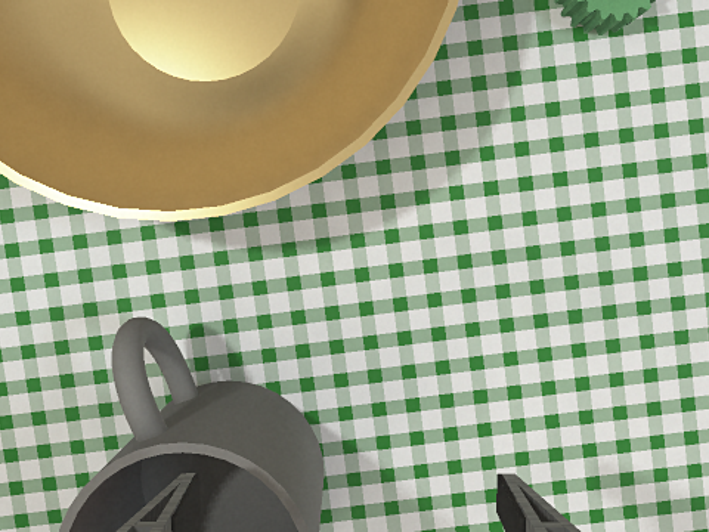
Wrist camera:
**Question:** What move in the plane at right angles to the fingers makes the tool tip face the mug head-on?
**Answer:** Left 4.5 cm, then up 0.2 cm.

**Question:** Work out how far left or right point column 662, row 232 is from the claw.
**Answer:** Right 12.9 cm.

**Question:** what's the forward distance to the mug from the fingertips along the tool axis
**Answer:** About 3.9 cm.

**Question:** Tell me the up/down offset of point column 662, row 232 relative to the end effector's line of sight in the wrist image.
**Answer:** Up 6.1 cm.

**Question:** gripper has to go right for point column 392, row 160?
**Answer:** Yes.

